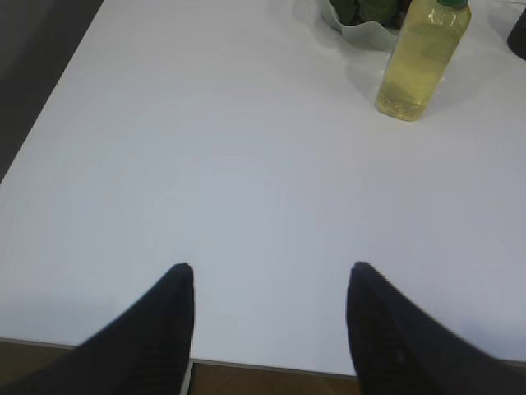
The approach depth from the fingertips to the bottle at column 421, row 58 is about 359 mm.
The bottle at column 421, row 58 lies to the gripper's right.
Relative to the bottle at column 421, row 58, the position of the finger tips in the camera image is lower.
